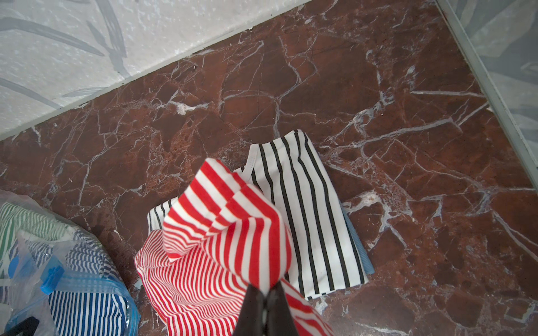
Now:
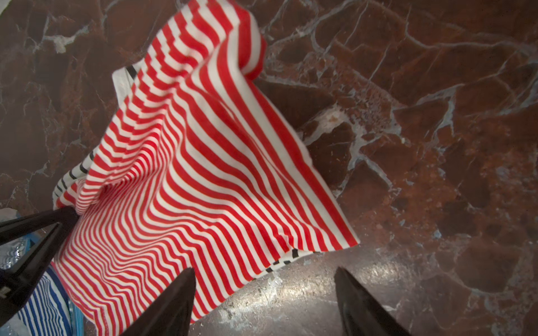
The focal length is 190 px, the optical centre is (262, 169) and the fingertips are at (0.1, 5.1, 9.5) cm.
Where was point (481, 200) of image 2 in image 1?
[459, 264]
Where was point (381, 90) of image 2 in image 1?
[400, 188]
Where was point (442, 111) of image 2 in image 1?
[435, 207]
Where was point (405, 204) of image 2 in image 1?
[414, 260]
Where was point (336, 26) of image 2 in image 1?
[376, 147]
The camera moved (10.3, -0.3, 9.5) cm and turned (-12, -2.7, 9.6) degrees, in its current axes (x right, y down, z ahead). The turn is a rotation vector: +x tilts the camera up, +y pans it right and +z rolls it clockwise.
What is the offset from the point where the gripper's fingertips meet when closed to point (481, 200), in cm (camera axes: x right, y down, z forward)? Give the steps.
In image 1: (459, 264)
Lens distortion: small, but non-square pixels can throw off triangulation
Depth: about 13.4 cm
Right of the camera = (x - centre x) * depth / focal length = (481 - 262) * 13.4 / 190 = 15.4 cm
Down from the camera = (y - centre y) * depth / focal length = (200 - 169) * 13.4 / 190 = 2.2 cm
Offset = (right, down, depth) - fingertips = (15.4, 2.2, 13.4) - (0.1, 5.1, 9.5) = (15.3, -2.9, 3.9) cm
Between the fingers? no
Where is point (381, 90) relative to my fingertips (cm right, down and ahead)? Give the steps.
In image 1: (400, 188)
Lens distortion: small, but non-square pixels can throw off triangulation
Depth: about 14.6 cm
Right of the camera: about 9.2 cm
Down from the camera: about -5.7 cm
Offset = (right, down, depth) - fingertips = (9.2, -5.7, 14.6) - (0.1, 5.1, 9.5) = (9.1, -10.8, 5.1) cm
Between the fingers? no
